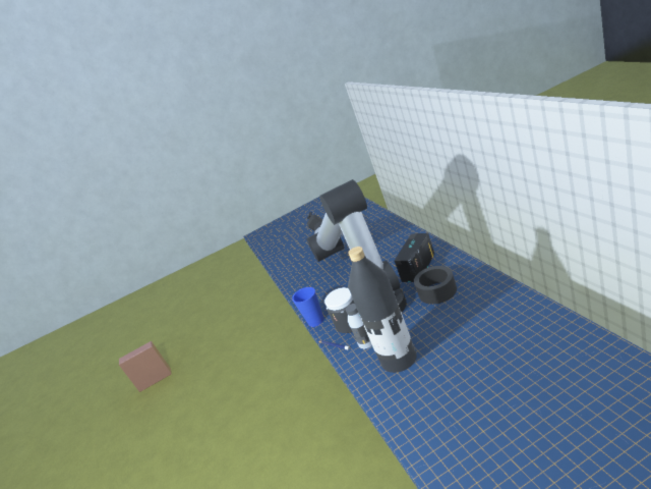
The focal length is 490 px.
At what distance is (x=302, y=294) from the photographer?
1380 millimetres

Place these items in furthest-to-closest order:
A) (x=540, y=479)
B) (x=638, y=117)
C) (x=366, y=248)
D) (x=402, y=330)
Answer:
(x=366, y=248), (x=402, y=330), (x=638, y=117), (x=540, y=479)

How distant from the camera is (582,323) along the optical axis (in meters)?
1.034

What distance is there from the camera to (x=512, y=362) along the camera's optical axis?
3.330ft

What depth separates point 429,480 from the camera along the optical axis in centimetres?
86.2

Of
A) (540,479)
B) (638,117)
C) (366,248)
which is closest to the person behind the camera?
(540,479)

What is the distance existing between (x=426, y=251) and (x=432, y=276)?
110 mm

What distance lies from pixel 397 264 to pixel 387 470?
73.1cm

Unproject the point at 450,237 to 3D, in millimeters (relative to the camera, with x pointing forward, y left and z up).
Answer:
(1884, -483, 26)

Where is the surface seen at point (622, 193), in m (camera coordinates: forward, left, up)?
(1.021, -0.623, 0.108)

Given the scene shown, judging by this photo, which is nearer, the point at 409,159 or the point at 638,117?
the point at 638,117

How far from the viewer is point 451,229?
1.841 metres

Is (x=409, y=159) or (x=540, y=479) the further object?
(x=409, y=159)

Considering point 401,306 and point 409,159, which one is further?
point 409,159

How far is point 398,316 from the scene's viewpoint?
105.6 centimetres

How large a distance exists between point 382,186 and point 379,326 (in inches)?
51.54

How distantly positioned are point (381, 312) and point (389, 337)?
0.231 ft

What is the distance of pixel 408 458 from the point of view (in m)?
0.913

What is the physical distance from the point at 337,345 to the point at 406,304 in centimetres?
21.7

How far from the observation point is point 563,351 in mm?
990

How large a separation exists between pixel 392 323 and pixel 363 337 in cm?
17.1

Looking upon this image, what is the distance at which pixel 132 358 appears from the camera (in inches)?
95.21

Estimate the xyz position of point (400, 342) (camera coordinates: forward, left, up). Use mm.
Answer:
(1073, -165, -217)
